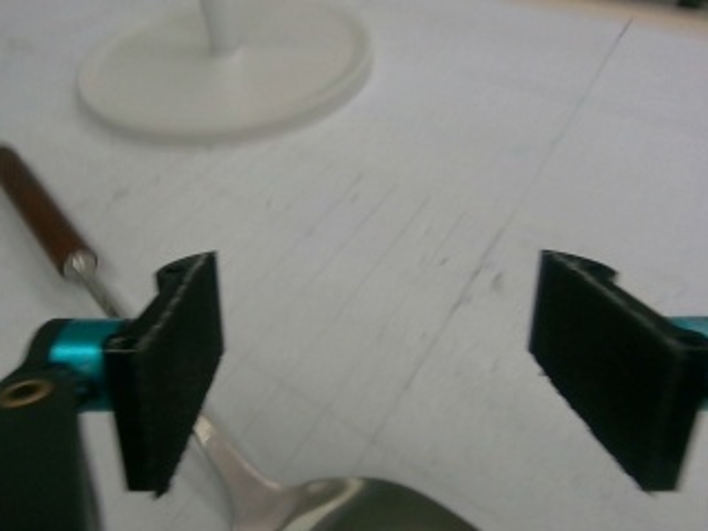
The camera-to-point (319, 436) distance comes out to 17 centimetres.
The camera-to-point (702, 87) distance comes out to 31 centimetres.
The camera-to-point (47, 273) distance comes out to 22 centimetres.
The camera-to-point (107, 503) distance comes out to 15 centimetres.
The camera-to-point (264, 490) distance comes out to 16 centimetres.
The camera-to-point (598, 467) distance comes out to 16 centimetres.
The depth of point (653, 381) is 7 centimetres.
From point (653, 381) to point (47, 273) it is 24 centimetres.
